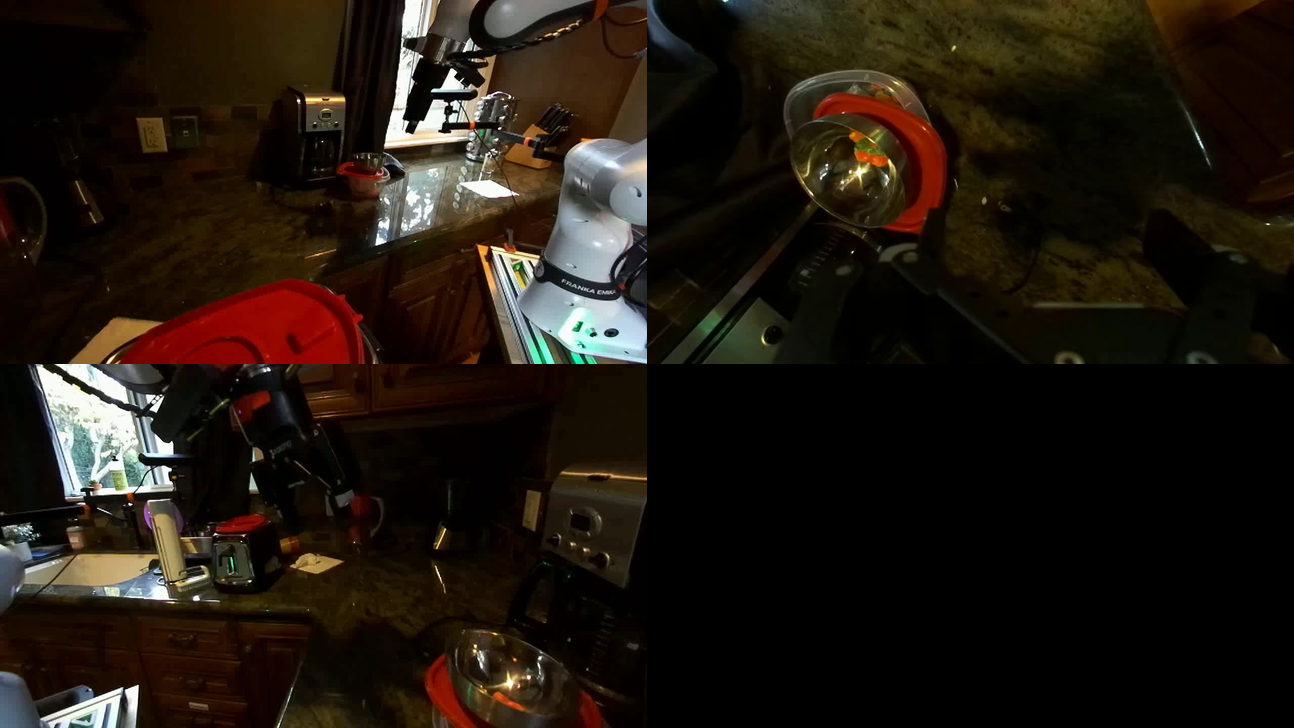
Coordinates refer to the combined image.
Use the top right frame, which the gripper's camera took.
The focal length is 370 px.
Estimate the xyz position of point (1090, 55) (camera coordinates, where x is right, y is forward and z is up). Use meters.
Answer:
(0.121, 0.386, 0.133)

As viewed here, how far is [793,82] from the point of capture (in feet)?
1.604

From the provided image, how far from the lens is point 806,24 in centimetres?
43.9

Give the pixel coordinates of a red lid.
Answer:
[930, 161]

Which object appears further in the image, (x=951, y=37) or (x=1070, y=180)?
(x=1070, y=180)

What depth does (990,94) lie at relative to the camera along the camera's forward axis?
43.2 cm

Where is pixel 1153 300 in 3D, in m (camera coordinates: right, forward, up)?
(0.266, 0.549, -0.173)

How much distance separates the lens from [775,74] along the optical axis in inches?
19.27

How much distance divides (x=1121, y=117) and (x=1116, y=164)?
5.9 cm

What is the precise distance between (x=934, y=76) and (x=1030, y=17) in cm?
12.6

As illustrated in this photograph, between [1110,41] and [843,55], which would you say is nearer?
[1110,41]

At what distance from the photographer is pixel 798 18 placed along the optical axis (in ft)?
1.437

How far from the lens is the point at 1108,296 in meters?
0.564

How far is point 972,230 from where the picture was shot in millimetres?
555

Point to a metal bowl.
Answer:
(849, 172)

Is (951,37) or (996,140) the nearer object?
(951,37)

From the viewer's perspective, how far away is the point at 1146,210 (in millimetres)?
471

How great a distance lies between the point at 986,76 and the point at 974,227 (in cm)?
22.8

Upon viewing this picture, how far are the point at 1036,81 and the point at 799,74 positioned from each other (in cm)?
30.5
